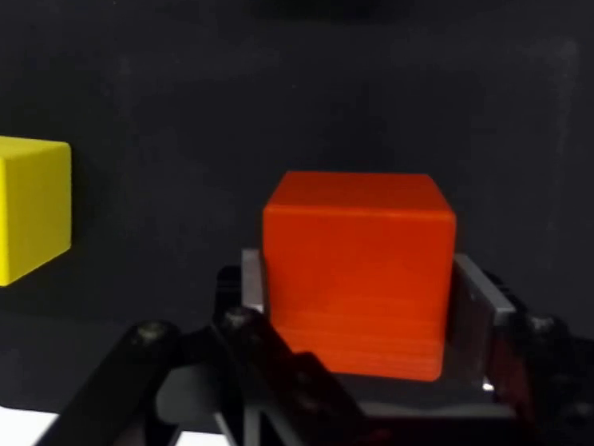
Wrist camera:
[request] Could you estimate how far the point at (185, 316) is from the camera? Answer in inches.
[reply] 10.4 inches
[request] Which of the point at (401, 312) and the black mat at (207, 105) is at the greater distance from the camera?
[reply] The black mat at (207, 105)
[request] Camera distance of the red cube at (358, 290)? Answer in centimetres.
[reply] 16.2 centimetres
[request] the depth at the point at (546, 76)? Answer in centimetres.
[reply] 22.3 centimetres
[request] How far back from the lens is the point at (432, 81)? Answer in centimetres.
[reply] 22.7 centimetres
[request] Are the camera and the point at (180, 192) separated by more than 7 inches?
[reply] Yes
